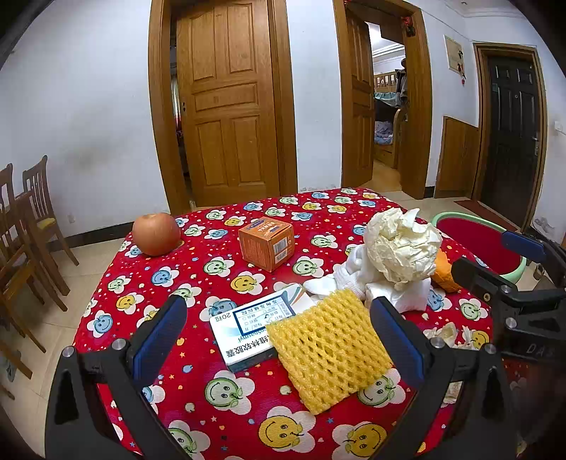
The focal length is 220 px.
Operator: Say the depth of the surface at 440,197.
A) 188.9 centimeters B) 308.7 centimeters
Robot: A)
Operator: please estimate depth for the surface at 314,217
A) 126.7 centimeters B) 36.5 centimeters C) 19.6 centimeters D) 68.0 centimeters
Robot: B)
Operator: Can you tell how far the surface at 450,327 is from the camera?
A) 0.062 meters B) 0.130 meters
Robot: B)
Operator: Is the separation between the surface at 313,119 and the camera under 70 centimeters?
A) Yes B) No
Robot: B)
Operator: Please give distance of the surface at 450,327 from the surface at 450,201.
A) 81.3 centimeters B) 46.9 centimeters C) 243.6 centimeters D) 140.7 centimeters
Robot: C)
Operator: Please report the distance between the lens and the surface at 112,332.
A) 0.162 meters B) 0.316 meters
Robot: A)
